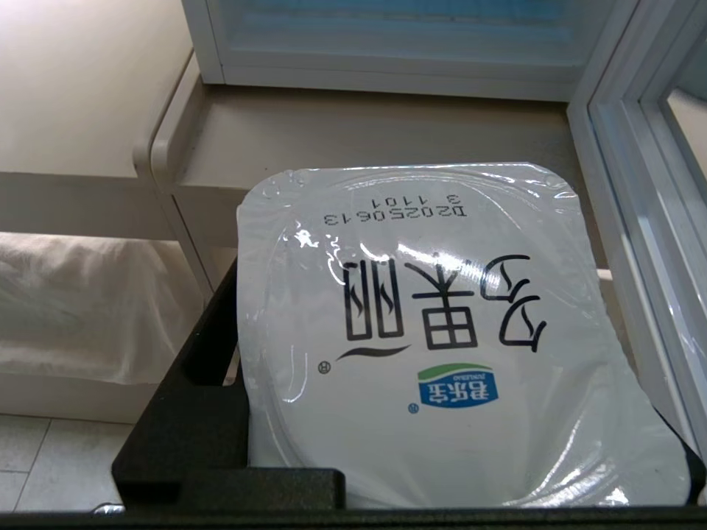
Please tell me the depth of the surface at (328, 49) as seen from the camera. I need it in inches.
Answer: I'd estimate 16.9 in.
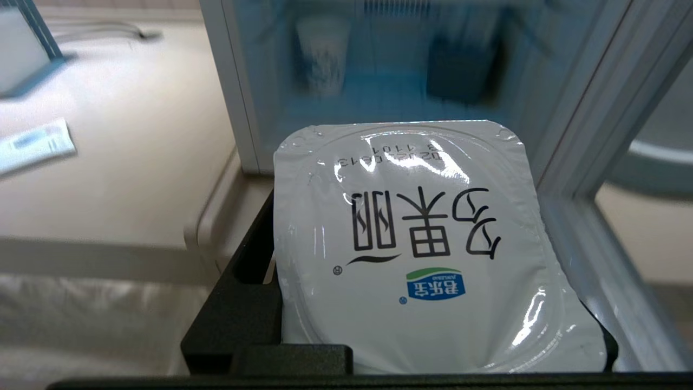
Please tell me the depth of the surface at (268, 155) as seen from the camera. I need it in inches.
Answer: I'd estimate 17.2 in.
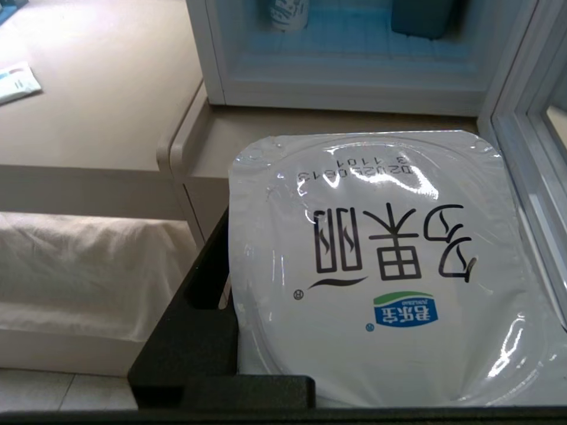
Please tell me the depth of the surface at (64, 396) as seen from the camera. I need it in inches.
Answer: I'd estimate 46.4 in.
